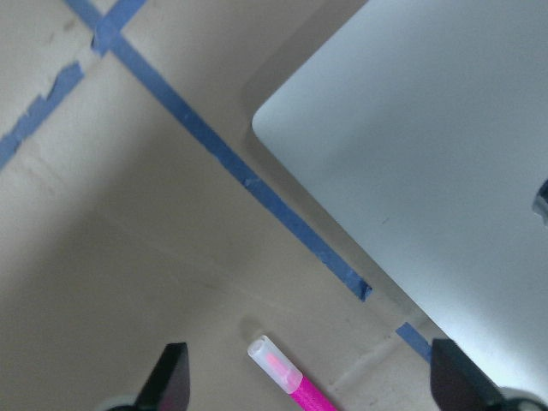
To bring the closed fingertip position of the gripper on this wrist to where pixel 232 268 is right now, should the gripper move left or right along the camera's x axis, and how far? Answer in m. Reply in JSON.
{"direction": "left", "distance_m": 0.039}

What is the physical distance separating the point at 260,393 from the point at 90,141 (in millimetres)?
187

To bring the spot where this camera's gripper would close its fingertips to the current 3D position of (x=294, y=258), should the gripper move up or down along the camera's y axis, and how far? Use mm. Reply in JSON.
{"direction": "up", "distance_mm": 27}

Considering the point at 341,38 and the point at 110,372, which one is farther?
the point at 110,372

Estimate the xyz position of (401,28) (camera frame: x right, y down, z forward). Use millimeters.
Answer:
(65, -93, 207)

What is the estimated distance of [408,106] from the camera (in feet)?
0.709

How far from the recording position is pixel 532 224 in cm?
23.6

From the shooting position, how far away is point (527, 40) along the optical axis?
0.695 feet

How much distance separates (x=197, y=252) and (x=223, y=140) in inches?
2.65

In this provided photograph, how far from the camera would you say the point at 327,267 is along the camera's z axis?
0.794 feet

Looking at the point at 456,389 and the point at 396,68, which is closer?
the point at 456,389

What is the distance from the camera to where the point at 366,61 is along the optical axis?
0.690 feet

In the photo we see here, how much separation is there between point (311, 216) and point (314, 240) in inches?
0.59

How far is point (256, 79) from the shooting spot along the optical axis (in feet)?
0.704

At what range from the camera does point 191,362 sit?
251 millimetres

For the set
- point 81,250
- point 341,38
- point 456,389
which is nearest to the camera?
point 456,389

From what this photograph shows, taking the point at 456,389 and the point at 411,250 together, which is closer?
the point at 456,389

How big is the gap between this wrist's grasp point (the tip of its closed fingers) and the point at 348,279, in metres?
0.091

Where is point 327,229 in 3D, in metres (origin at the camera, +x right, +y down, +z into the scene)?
(0.031, 0.013, 0.237)

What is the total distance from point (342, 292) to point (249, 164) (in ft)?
0.320

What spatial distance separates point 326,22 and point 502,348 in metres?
0.228

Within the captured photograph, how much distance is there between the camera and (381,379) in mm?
263

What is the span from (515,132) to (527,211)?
48 millimetres

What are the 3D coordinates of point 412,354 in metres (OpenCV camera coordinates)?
(0.089, 0.096, 0.260)

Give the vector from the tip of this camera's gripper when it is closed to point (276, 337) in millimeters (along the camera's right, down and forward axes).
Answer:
(-13, 25, 90)

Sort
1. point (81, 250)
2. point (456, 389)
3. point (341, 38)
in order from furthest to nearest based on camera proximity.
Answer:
1. point (81, 250)
2. point (341, 38)
3. point (456, 389)

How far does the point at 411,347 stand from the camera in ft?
0.848
